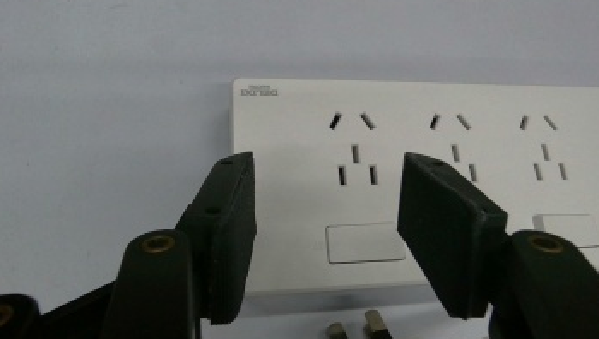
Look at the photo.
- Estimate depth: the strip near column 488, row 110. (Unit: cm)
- 16.3 cm
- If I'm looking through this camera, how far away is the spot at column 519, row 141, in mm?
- 160 mm
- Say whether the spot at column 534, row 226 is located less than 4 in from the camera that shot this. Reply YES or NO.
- NO
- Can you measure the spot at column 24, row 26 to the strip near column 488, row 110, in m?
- 0.211 m
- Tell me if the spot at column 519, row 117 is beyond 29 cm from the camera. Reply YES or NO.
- NO
